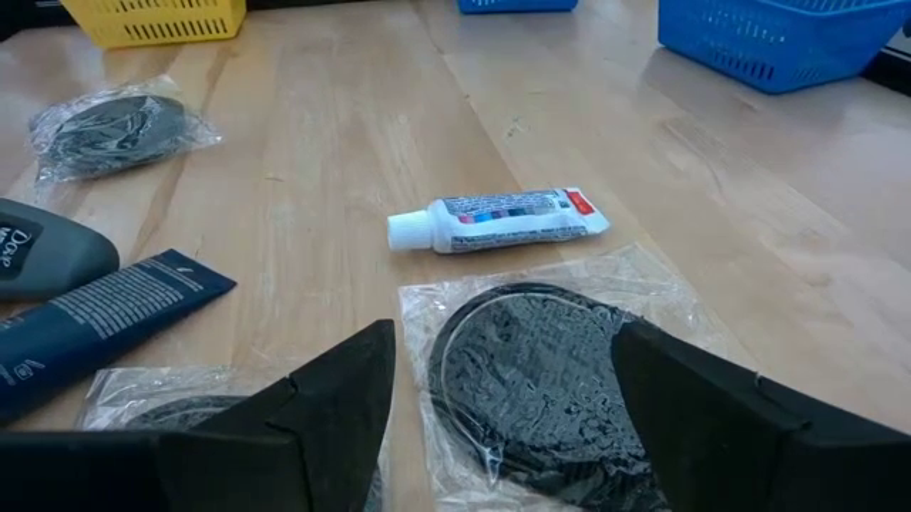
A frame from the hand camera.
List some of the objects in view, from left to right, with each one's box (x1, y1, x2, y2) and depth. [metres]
1. dark blue tube: [0, 250, 236, 425]; 0.155 m
2. black disc in plastic: [44, 95, 186, 178]; 0.283 m
3. black disc in plastic: [125, 395, 383, 512]; 0.154 m
4. white toothpaste tube: [387, 188, 609, 253]; 0.204 m
5. black disc in plastic: [428, 283, 666, 512]; 0.160 m
6. blue plastic basket: [659, 0, 911, 94]; 0.316 m

